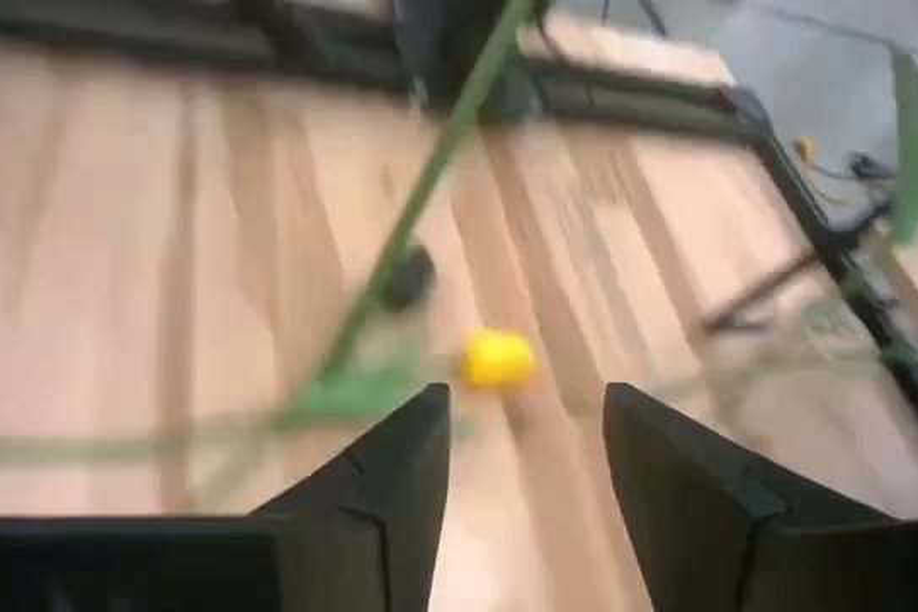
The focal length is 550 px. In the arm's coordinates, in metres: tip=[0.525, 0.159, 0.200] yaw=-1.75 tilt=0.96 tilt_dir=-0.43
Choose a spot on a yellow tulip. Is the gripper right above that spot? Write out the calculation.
Yellow tulip: pixel (497, 356)
Going straight down, the gripper lands at: (353, 552)
Error right in the image ≈ 0.069 m
Error up in the image ≈ 0.109 m
Image right, in the arm's axes = (cos(yaw), sin(yaw)) = (cos(-1.75), sin(-1.75)) = (-0.178, -0.984)
Image up, in the arm's axes = (-sin(yaw), cos(yaw)) = (0.984, -0.178)
Move = error right × image right + error up × image up = 0.069 × (-0.178, -0.984) + 0.109 × (0.984, -0.178) = (0.095, -0.087) m
New position = tip + move = (0.525, 0.159) + (0.095, -0.087) = (0.620, 0.072) m
Distance to move = √(0.095² + (-0.087)²) = 0.129 m
Lined up (within 0.02 m)? 0.129 ≥ 0.02, so no
